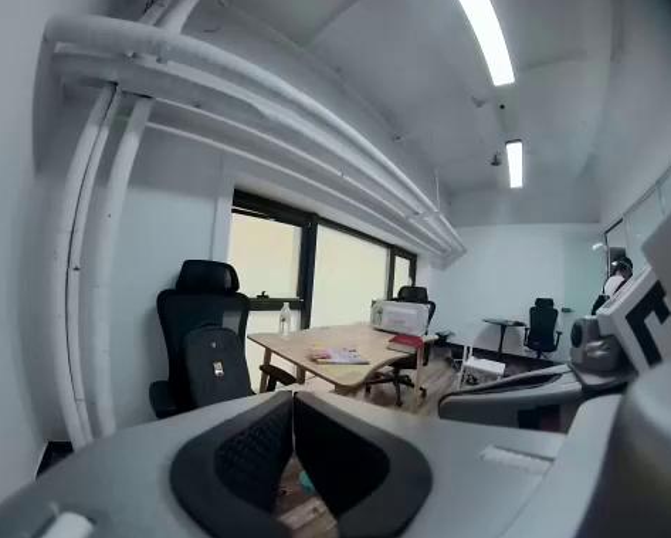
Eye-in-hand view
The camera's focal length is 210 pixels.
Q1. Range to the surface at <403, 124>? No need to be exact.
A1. 2.6 meters

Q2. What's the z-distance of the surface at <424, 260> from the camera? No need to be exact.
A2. 4.1 meters

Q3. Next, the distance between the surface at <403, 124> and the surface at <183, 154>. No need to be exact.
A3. 2.7 meters

